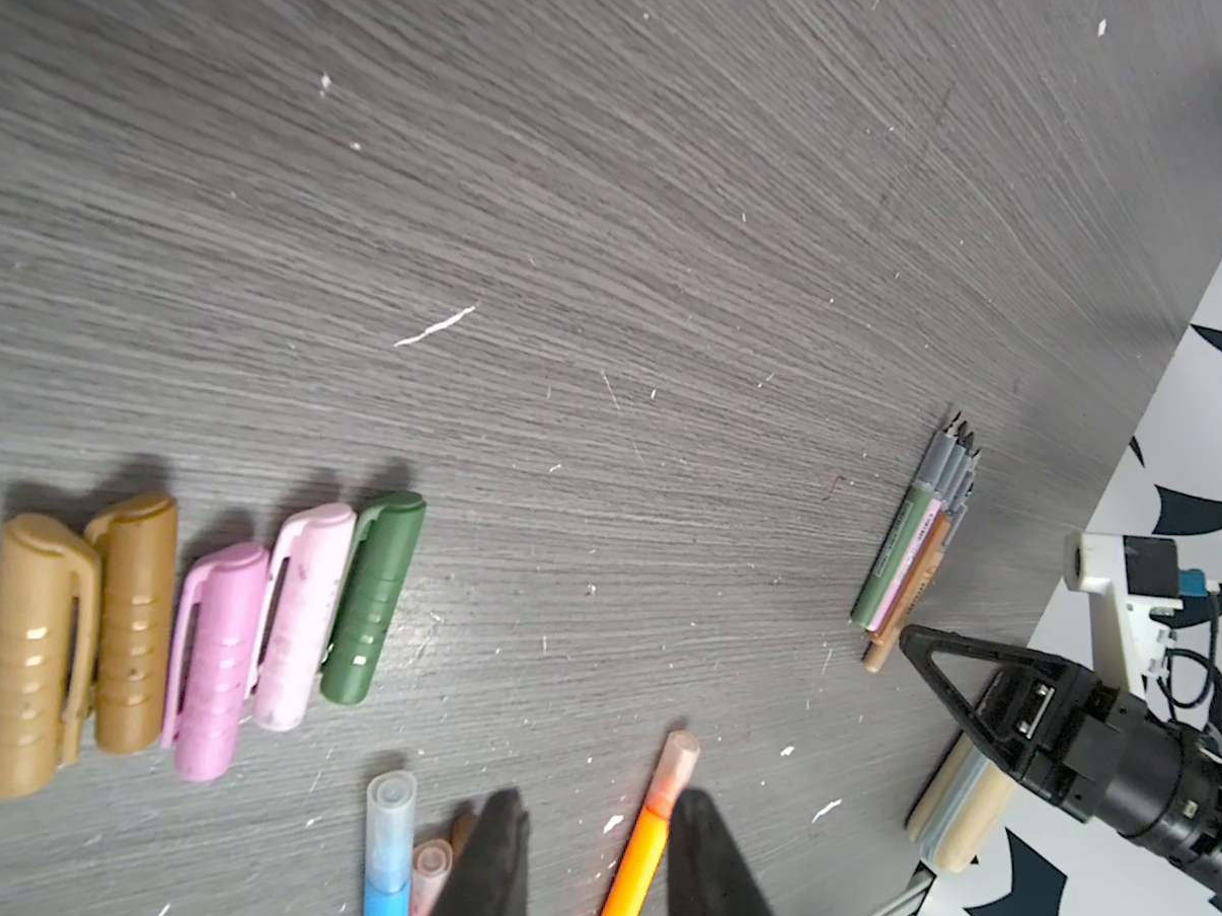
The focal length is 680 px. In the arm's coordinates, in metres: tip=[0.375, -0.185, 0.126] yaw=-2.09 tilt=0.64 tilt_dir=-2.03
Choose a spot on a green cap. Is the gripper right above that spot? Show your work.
Green cap: pixel (389, 521)
Where the gripper would land: (337, 516)
Gap right in the image ≈ 0.012 m
Gap up in the image ≈ -0.006 m
Image right, in the arm's axes = (cos(yaw), sin(yaw)) = (cos(-2.09), sin(-2.09)) = (-0.496, -0.868)
Image up, in the arm's axes = (-sin(yaw), cos(yaw)) = (0.868, -0.496)
Move = gap right × image right + gap up × image up = 0.012 × (-0.496, -0.868) + (-0.006) × (0.868, -0.496) = (-0.011, -0.007) m
New position = tip + move = (0.375, -0.185) + (-0.011, -0.007) = (0.364, -0.192) m
Length of the move = √((-0.011)² + (-0.007)²) = 0.013 m
Lined up (within 0.02 m)? 0.013 < 0.02, so yes
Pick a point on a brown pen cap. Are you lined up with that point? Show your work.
Brown pen cap: pixel (133, 534)
Where the gripper would land: (337, 516)
Gap right in the image ≈ -0.041 m
Gap up in the image ≈ 0.010 m (measured in the arm's xy plane; from this camera angle, the point appears below the landing spot)
Image right, in the arm's axes = (cos(yaw), sin(yaw)) = (cos(-2.09), sin(-2.09)) = (-0.496, -0.868)
Image up, in the arm's axes = (-sin(yaw), cos(yaw)) = (0.868, -0.496)
Move = gap right × image right + gap up × image up = -0.041 × (-0.496, -0.868) + 0.010 × (0.868, -0.496) = (0.029, 0.031) m
New position = tip + move = (0.375, -0.185) + (0.029, 0.031) = (0.404, -0.154) m
Length of the move = √(0.029² + 0.031²) = 0.042 m
Lined up (within 0.02 m)? 0.042 ≥ 0.02, so no
